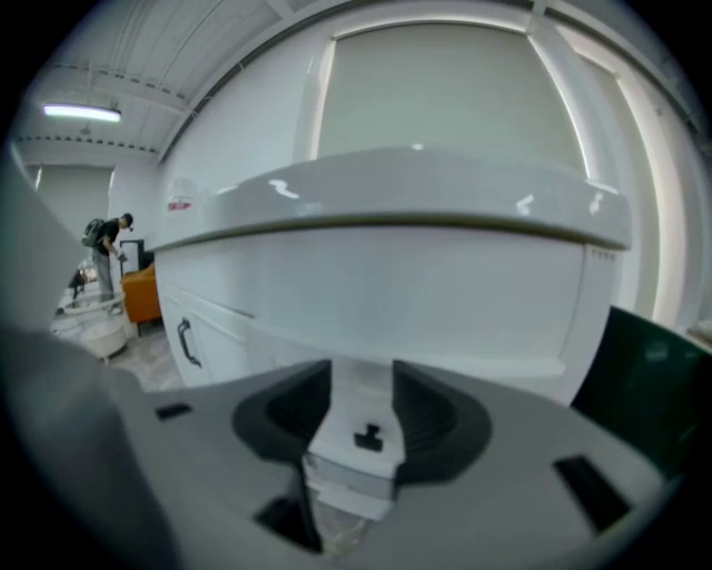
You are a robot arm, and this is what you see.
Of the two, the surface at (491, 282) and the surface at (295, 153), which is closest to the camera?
surface at (491, 282)
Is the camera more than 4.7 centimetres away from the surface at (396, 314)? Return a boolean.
True
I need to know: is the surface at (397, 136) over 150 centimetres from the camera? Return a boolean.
False
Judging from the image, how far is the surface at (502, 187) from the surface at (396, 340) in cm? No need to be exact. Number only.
12
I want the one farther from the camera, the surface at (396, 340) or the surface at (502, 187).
surface at (396, 340)
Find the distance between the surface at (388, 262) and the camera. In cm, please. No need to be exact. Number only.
11
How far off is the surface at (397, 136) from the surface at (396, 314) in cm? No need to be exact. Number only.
90
